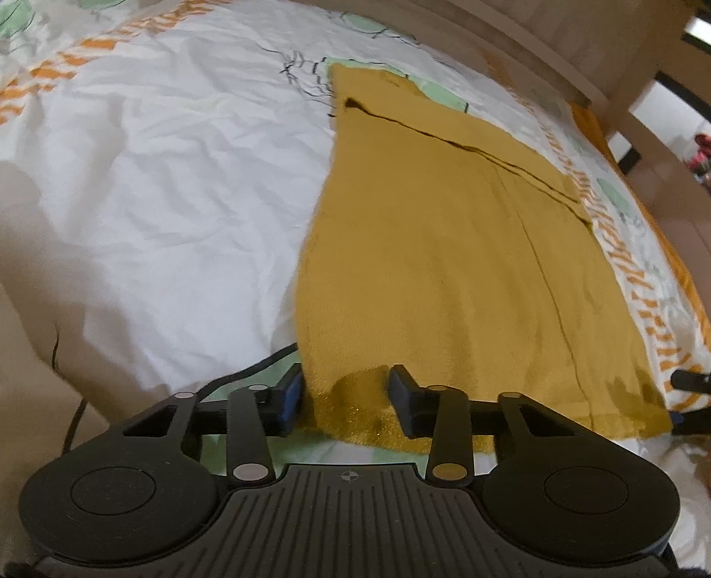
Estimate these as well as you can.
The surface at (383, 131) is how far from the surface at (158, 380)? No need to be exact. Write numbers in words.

thirty centimetres

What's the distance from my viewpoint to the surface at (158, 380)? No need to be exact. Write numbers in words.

twelve centimetres

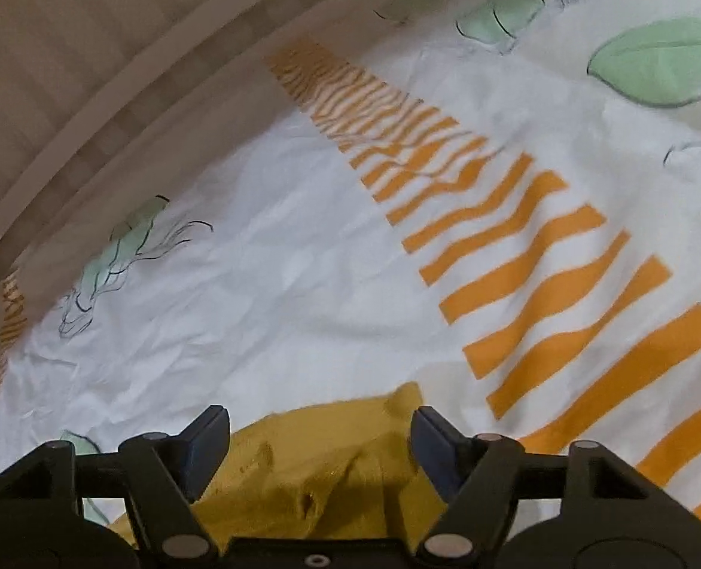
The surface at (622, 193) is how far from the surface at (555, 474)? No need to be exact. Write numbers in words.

seventeen centimetres

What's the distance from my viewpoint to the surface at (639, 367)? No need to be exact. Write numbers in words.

fourteen centimetres

